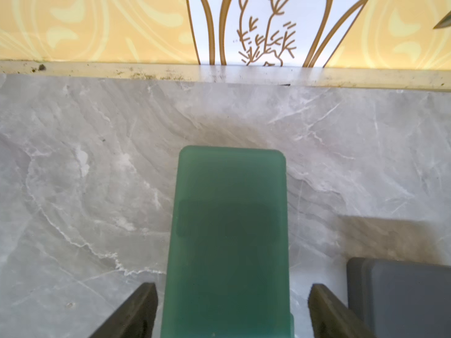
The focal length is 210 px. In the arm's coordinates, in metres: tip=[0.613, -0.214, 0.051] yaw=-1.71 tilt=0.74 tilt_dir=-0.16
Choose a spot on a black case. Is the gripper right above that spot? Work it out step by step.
Black case: at (427, 308)
Where the gripper would land: (228, 278)
Offset right in the image ~ 0.109 m
Offset up in the image ~ -0.011 m
Image right, in the arm's axes = (cos(yaw), sin(yaw)) = (cos(-1.71), sin(-1.71)) = (-0.139, -0.990)
Image up, in the arm's axes = (-sin(yaw), cos(yaw)) = (0.990, -0.139)
Move = offset right * image right + offset up * image up = 0.109 * (-0.139, -0.990) + (-0.011) * (0.990, -0.139) = (-0.026, -0.106) m
Goal = tip + move = (0.613, -0.214) + (-0.026, -0.106) = (0.587, -0.320) m
Length of the move = sqrt((-0.026)**2 + (-0.106)**2) = 0.109 m
Lined up (within 0.02 m)? 0.109 >= 0.02, so no
